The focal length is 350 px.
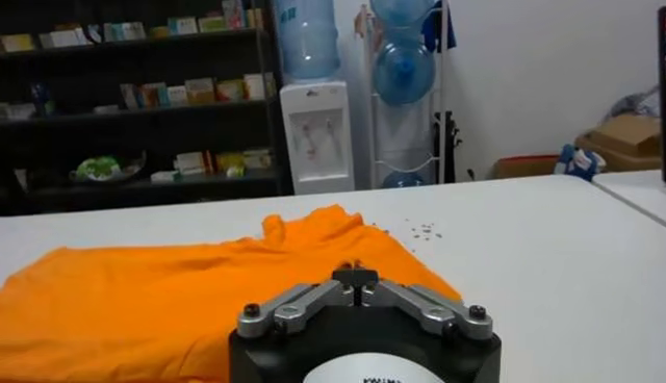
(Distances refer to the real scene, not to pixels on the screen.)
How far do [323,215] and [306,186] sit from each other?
45.48 inches

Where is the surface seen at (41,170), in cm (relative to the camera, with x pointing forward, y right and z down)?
(191.9, -166.1, -14.1)

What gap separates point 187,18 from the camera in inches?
63.85

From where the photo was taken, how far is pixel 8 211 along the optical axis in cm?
183.1

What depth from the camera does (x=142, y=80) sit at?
186.6 cm

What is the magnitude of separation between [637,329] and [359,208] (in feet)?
1.150

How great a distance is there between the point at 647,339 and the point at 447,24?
1.416 m

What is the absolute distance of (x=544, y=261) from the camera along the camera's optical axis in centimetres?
38.0

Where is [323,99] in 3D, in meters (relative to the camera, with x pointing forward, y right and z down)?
(1.498, -0.059, -0.416)

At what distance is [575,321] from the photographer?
30.0 centimetres

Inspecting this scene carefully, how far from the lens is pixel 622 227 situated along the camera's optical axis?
0.427 metres

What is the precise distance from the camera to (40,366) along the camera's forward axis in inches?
11.92

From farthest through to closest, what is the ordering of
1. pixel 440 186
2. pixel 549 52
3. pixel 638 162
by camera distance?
pixel 549 52, pixel 638 162, pixel 440 186

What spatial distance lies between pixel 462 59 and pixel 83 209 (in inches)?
91.28

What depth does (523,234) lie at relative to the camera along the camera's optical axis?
43.5cm

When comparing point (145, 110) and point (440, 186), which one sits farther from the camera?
point (145, 110)

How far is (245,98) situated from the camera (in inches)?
68.71

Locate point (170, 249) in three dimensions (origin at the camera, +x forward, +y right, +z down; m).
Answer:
(0.482, -0.234, 0.076)

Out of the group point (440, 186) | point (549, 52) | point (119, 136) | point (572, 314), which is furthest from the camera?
point (119, 136)

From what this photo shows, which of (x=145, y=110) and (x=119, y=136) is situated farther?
(x=119, y=136)

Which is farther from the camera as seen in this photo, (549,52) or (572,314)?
(549,52)

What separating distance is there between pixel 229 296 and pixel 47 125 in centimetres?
224.1

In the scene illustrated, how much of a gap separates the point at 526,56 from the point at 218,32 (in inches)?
60.35
